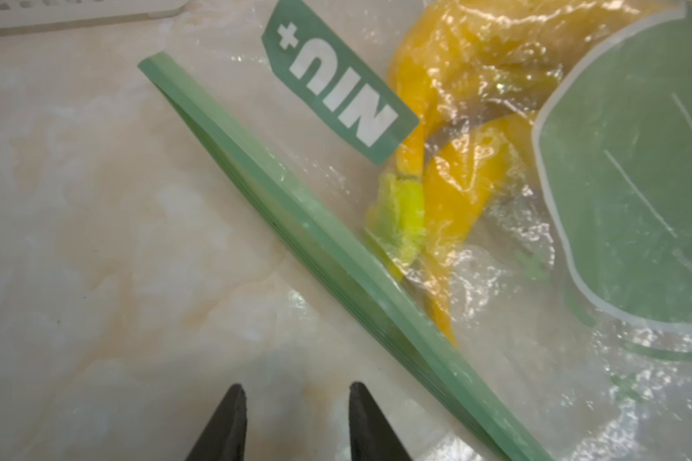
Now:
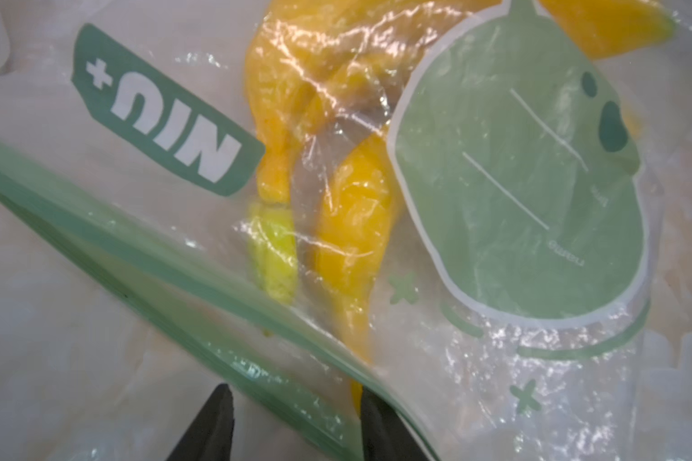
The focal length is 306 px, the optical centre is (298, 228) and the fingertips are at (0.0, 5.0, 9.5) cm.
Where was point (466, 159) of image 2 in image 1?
[607, 156]
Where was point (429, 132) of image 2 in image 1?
[577, 125]
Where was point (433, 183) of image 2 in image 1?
[570, 174]
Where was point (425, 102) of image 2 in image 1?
[581, 95]
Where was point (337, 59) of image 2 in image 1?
[503, 47]
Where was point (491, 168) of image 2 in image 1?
[631, 170]
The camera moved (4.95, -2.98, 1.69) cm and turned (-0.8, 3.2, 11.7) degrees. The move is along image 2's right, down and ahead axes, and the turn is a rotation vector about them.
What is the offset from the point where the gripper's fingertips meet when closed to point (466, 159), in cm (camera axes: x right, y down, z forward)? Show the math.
Match in image 1: (607, 156)
Lens distortion: small
Without the rotation = (607, 156) rotated by (0.8, -3.2, -11.7) degrees = (556, 99)
Disparity in x = 556 - 466 = 90 px
Pixels from centre = 556 - 298 = 258 px
Depth = (focal length × move right - pixels from centre × move ahead) / disparity = (306 × 4.95 - 258 × 1.69) / 90 = (1514.7 - 436.02) / 90 = 1078.68 / 90 = 12.0 cm
Right of the camera ≈ 6.6 cm
Down from the camera ≈ -2.5 cm
From the fingertips = (right, down, depth) - fingertips = (6.6, -2.5, 12.0) - (0.0, 5.0, 9.5) = (6.6, -7.5, 2.5) cm
Is that point where the fingertips would close? no
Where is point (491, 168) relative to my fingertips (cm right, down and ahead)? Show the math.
Match in image 1: (631, 170)
Lens distortion: small
Without the rotation = (631, 170) rotated by (0.8, -3.2, -11.7) degrees = (579, 108)
Disparity in x = 579 - 491 = 88 px
Pixels from centre = 579 - 298 = 281 px
Depth = (focal length × move right - pixels from centre × move ahead) / disparity = (306 × 4.95 - 281 × 1.69) / 88 = (1514.7 - 474.89) / 88 = 1039.81 / 88 = 11.8 cm
Right of the camera = (x - centre x) × depth / focal length = (491 - 298) × 11.8 / 306 = 7.4 cm
Down from the camera = (y - centre y) × depth / focal length = (168 - 228) × 11.8 / 306 = -2.3 cm
From the fingertips = (right, down, depth) - fingertips = (7.4, -2.3, 11.8) - (0.0, 5.0, 9.5) = (7.4, -7.3, 2.3) cm
Is that point where the fingertips would close? no
